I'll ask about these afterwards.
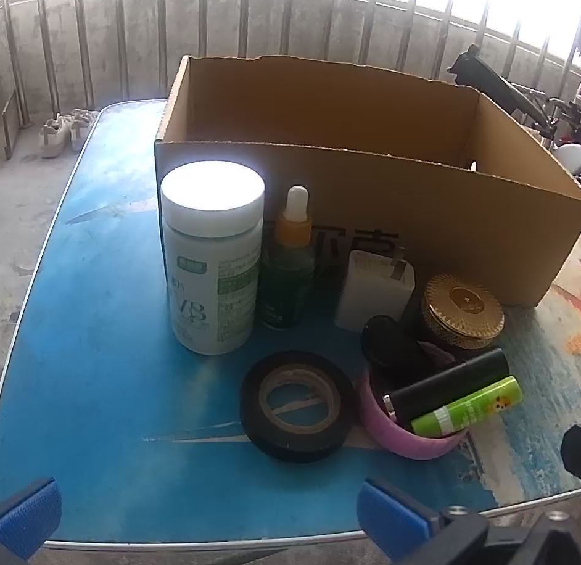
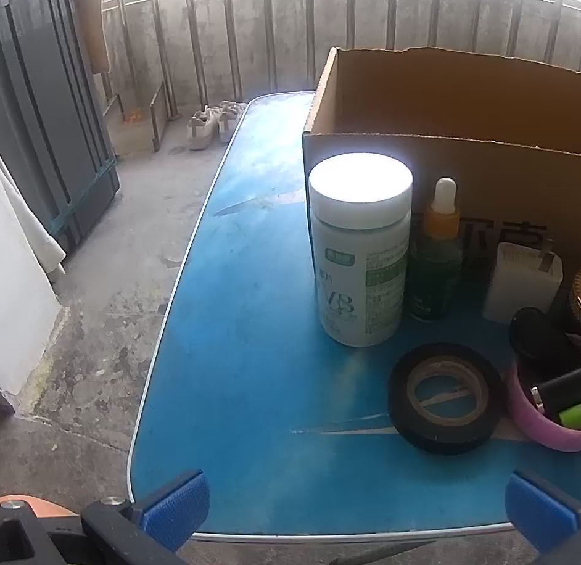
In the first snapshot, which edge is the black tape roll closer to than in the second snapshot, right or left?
Left

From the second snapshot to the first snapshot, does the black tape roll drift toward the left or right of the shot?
Left

